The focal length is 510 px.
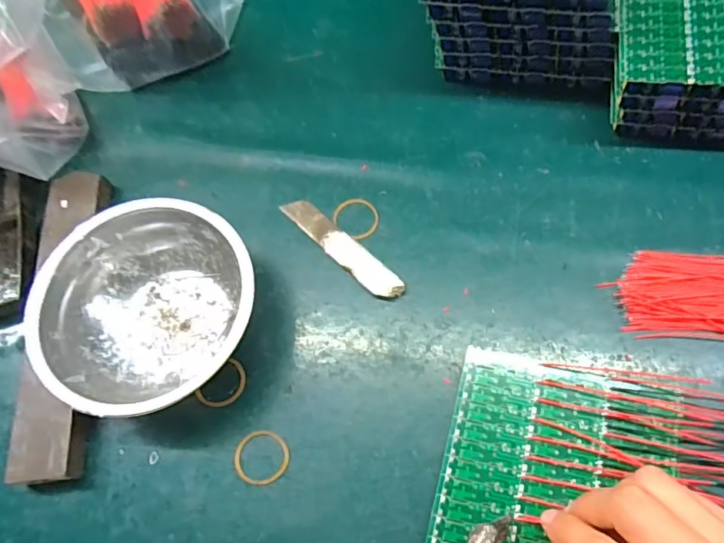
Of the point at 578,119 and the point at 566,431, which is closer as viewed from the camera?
the point at 566,431

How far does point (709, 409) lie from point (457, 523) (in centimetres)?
15.3

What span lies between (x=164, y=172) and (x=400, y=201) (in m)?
0.174

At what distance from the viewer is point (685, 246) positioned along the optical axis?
30.8cm

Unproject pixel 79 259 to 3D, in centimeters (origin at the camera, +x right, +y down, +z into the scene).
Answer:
(-16.6, -0.5, 34.3)

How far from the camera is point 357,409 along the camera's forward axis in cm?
30.4

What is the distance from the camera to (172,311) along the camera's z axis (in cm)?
35.3

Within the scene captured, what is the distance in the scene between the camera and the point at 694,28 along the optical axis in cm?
31.1

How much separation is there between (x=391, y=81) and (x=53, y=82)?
0.228 meters

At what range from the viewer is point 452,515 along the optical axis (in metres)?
0.259

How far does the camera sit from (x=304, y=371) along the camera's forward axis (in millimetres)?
321

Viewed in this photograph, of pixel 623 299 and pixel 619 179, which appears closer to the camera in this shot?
pixel 623 299

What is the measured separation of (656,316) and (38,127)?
1.383 feet

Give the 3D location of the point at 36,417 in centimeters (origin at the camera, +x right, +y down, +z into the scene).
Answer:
(-18.5, 8.7, 32.5)

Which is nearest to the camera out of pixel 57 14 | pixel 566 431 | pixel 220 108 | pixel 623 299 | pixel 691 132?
pixel 566 431

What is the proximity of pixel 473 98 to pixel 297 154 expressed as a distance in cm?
13.5

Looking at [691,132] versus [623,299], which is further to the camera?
[691,132]

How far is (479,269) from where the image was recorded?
12.77 inches

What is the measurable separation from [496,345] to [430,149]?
5.93 inches

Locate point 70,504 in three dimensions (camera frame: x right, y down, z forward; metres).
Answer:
(-0.166, 0.137, 0.316)

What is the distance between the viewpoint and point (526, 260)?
0.323 meters

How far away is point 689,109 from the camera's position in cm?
31.6

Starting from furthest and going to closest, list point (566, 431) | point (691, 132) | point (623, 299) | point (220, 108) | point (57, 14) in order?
point (57, 14) > point (220, 108) > point (691, 132) > point (623, 299) > point (566, 431)
